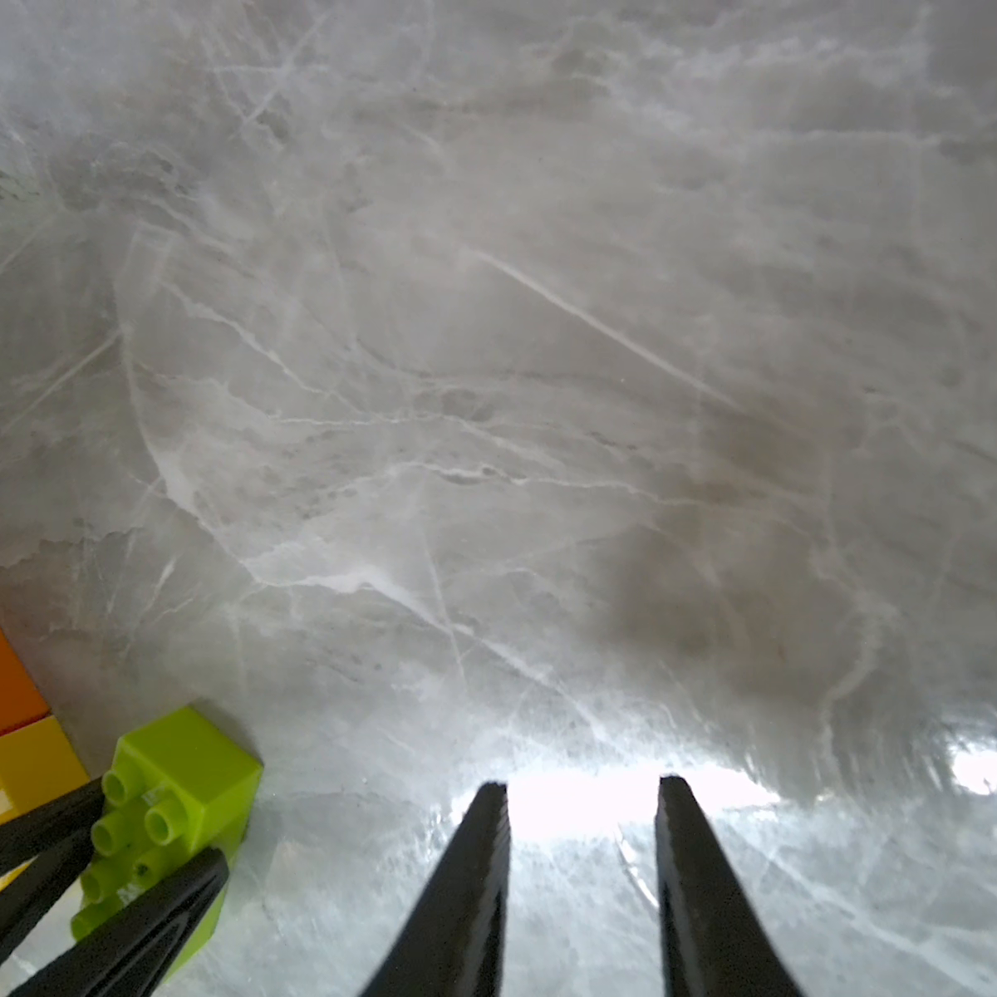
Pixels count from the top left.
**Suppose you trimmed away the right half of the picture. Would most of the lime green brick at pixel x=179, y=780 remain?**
Yes

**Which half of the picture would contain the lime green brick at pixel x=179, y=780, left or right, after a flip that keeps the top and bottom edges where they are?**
Right

